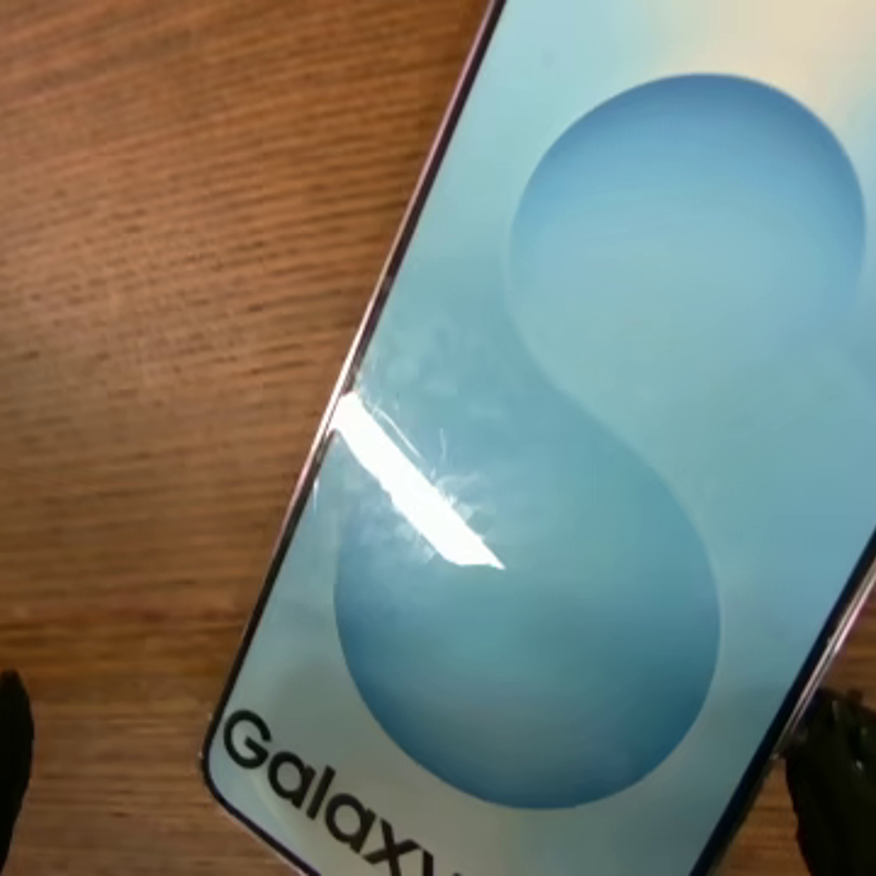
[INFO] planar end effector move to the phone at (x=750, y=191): 4.0 cm to the right / 5.9 cm up
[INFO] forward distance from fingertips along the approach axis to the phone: 2.4 cm
